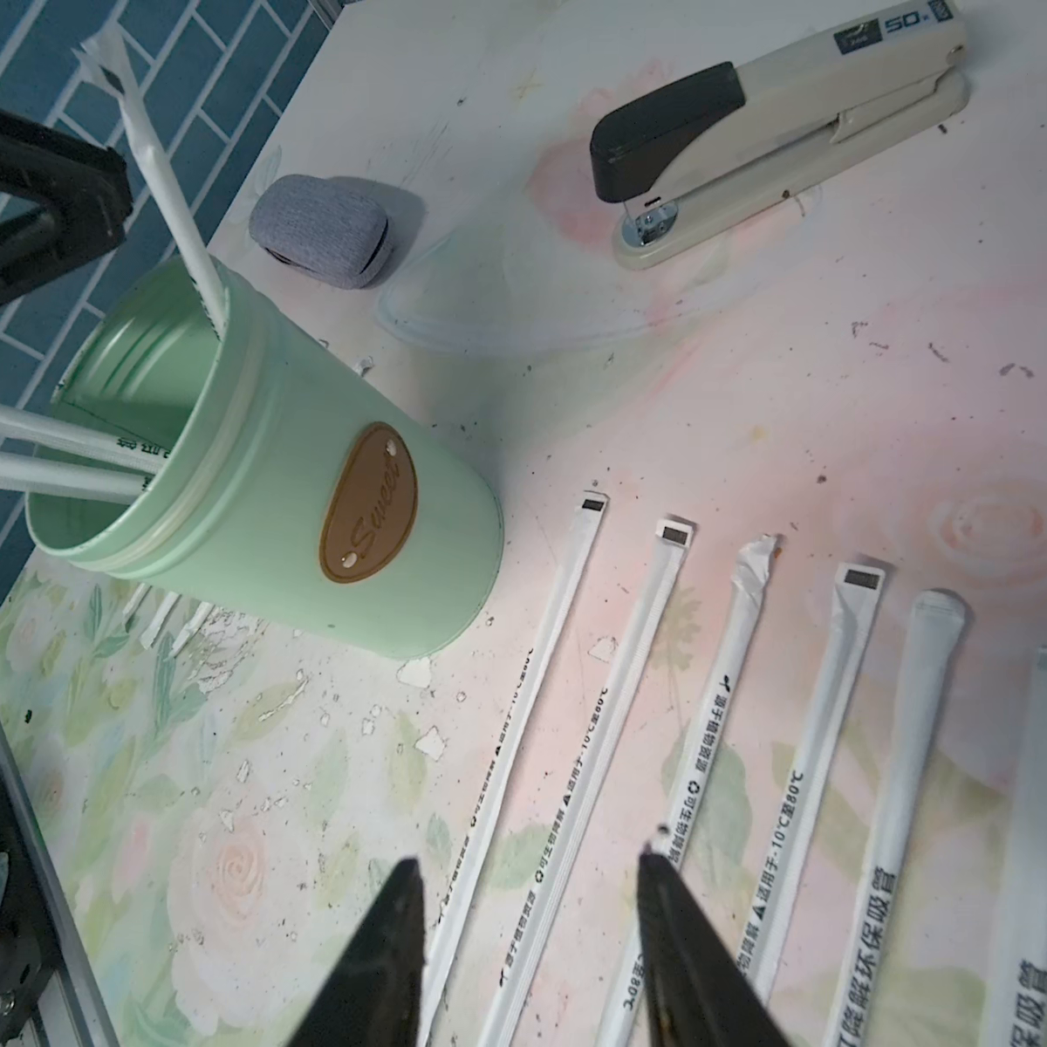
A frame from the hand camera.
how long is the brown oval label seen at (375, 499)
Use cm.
About 5.6 centimetres.
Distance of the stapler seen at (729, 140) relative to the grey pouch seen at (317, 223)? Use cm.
About 29.2 centimetres.
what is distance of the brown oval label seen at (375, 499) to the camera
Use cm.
About 21.7 centimetres.
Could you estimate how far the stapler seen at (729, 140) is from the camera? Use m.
About 0.255 metres.
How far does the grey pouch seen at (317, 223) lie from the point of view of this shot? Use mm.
About 422 millimetres.
